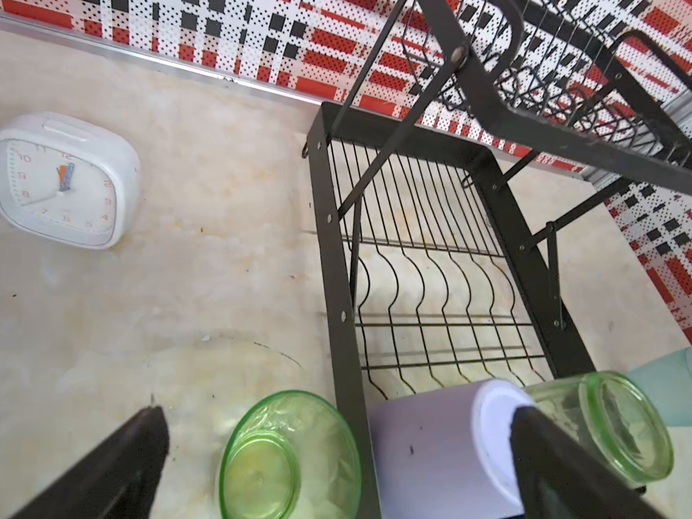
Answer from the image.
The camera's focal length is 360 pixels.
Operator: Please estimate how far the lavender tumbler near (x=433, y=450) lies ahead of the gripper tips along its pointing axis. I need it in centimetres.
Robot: Around 6.3 cm to go.
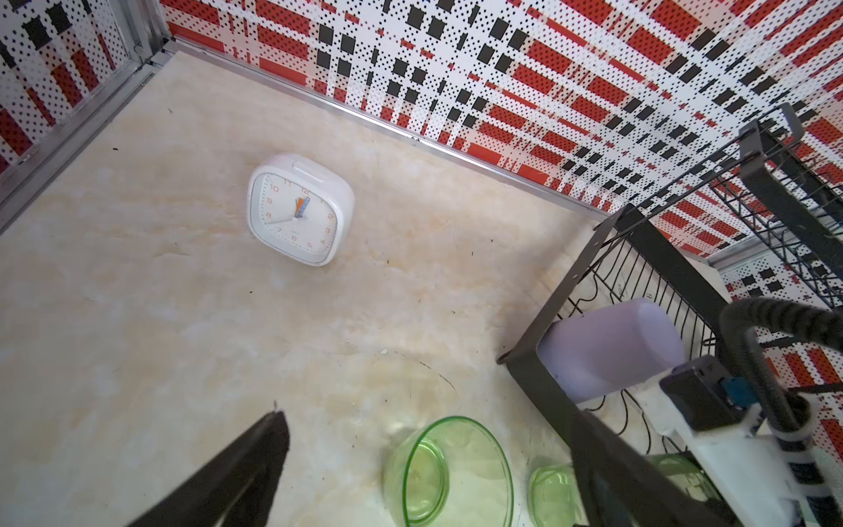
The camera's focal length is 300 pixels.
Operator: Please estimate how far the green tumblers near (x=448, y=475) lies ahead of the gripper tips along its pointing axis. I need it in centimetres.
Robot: Around 10.0 cm to go.
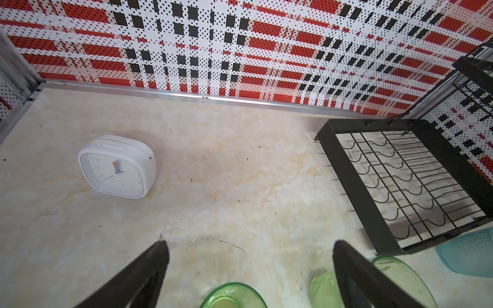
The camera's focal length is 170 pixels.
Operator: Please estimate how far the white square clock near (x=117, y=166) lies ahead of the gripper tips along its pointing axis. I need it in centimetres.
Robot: Around 15.4 cm to go.
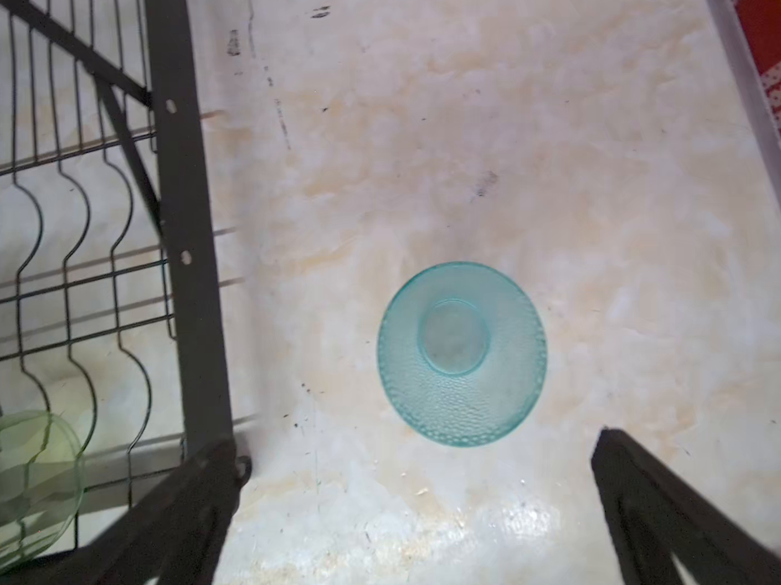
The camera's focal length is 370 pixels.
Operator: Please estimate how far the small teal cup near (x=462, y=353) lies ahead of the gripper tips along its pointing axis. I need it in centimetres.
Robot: Around 6.8 cm to go.
